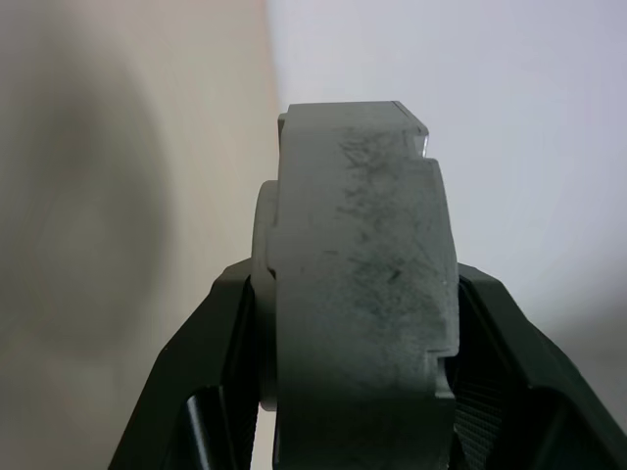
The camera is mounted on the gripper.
Q: Checking: how far is the point at column 394, row 138 from my camera right now? Report lengths in meters. Answer in a sentence.
A: From where the picture was taken, the point at column 394, row 138 is about 0.078 m away.
Q: is the camera less than 0.1 m away from the point at column 428, row 363
A: yep
Q: From the camera, how far is the point at column 361, row 300? Report lengths in meters. Answer in a sentence.
A: From where the picture was taken, the point at column 361, row 300 is about 0.062 m away.
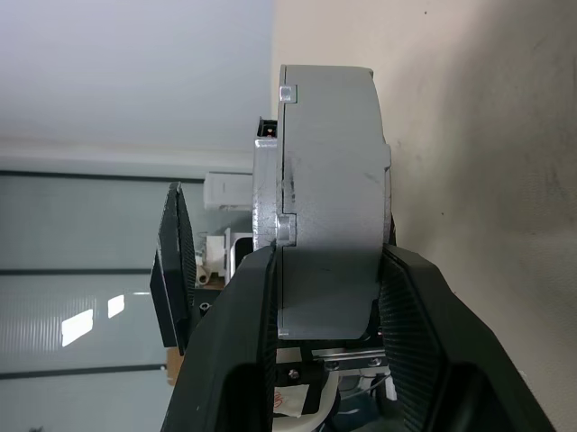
Q: Checking: how far is the point at column 357, row 235 from my camera right now? Report lengths in meters. Answer in a sentence.
A: From where the picture was taken, the point at column 357, row 235 is about 0.087 m away.
Q: is the camera less than 0.07 m away from the point at column 307, row 197
A: nope
Q: From the camera, how far is the point at column 335, row 312? Report lengths in meters. Answer in a sentence.
A: From where the picture was taken, the point at column 335, row 312 is about 0.095 m away.
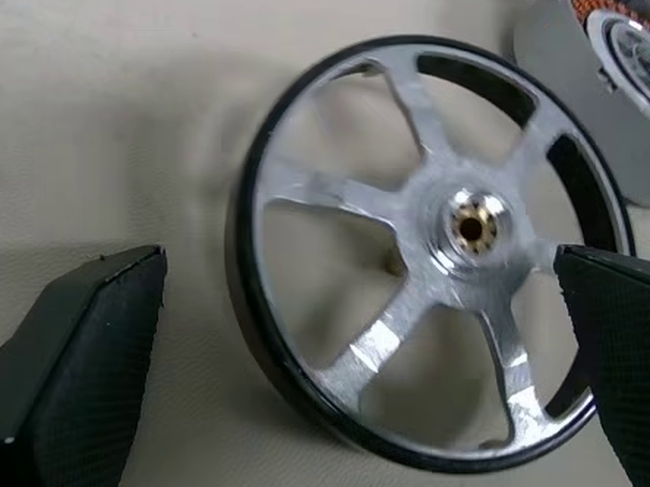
Q: Checking: how far is the point at column 526, row 440 from my camera right now? Report lengths in meters. Answer in a sentence.
A: From where the picture was taken, the point at column 526, row 440 is about 0.096 m away.
Q: is the camera less than 0.08 m away from the point at column 211, row 133
A: nope
Q: From the camera, how far is the point at column 397, row 84? Report lengths in meters. Answer in a sentence.
A: From where the picture was taken, the point at column 397, row 84 is about 0.110 m away.
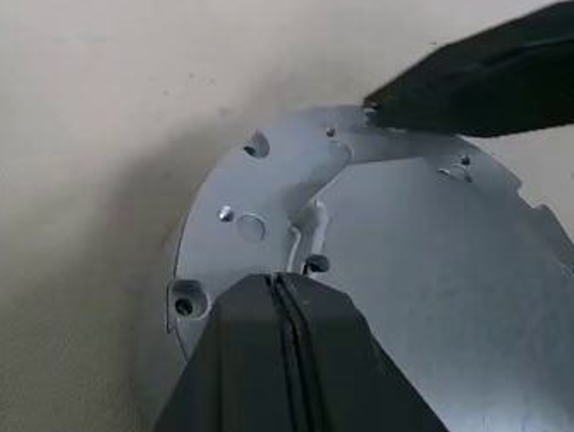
Q: Checking: how far is the point at column 466, row 212 from my camera right now? Report lengths in meters. Answer in a sentence.
A: From where the picture was taken, the point at column 466, row 212 is about 0.133 m away.
Q: is the camera less than 0.2 m away from the point at column 138, row 370
A: yep
Q: From the camera, how far is the point at column 105, row 219? Report lengths in meters. Answer in a sentence.
A: From where the picture was taken, the point at column 105, row 219 is about 0.134 m away.
